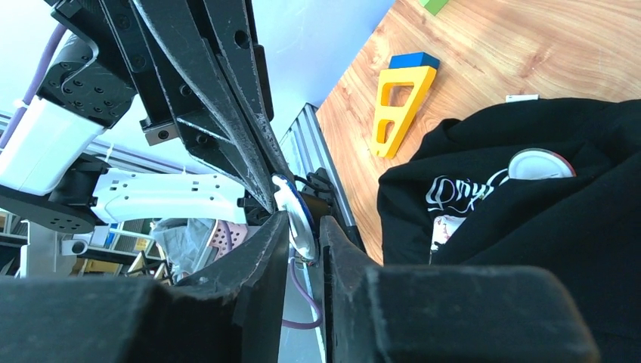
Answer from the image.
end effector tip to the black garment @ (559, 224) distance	15.4 centimeters
